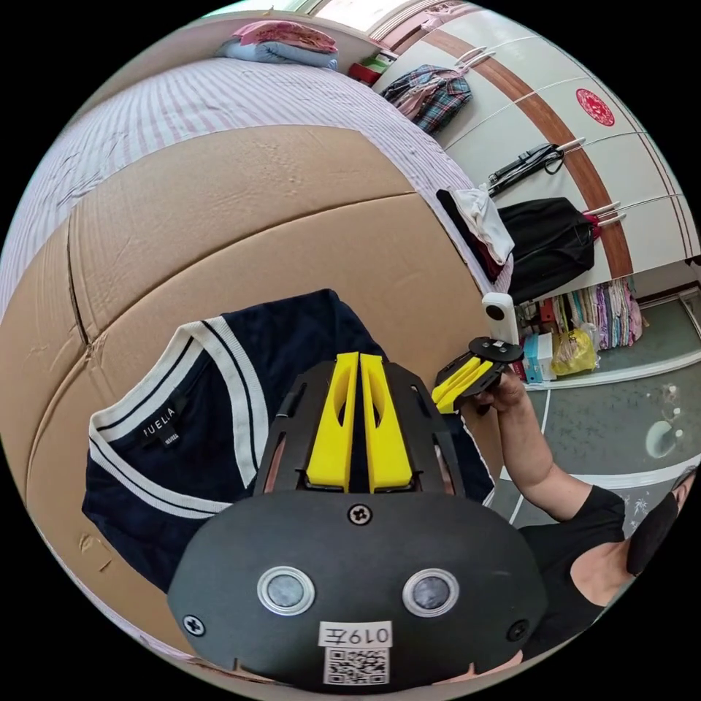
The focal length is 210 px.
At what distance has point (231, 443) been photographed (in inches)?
8.13

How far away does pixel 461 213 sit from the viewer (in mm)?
594

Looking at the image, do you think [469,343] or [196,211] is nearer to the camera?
[196,211]

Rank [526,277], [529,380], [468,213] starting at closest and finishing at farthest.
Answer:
1. [468,213]
2. [526,277]
3. [529,380]

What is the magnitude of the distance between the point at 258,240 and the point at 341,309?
17.2 cm

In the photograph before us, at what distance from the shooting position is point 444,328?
45.1cm

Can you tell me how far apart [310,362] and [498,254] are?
2.546ft

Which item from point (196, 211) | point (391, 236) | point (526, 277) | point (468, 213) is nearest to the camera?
point (196, 211)

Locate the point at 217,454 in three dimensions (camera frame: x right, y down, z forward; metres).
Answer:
(-0.163, 0.119, 0.195)

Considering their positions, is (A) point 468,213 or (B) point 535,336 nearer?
(A) point 468,213

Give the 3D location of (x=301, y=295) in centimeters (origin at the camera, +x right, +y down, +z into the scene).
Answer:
(-7.7, -8.5, 28.2)

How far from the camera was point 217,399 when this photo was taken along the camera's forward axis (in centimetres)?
20.9

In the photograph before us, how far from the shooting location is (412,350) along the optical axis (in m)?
0.39

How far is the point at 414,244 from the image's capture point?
45.0 cm

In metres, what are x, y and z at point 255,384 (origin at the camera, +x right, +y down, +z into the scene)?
(-0.123, 0.037, 0.233)

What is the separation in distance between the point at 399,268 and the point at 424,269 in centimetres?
8.6

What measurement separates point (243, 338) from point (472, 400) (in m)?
0.52

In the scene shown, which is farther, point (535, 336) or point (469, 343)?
point (535, 336)

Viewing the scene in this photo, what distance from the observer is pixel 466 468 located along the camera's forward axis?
41.4cm

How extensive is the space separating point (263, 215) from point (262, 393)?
28.3cm

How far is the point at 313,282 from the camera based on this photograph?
30.5 centimetres

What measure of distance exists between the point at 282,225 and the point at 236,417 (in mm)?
298

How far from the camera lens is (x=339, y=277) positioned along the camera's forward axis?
1.083ft
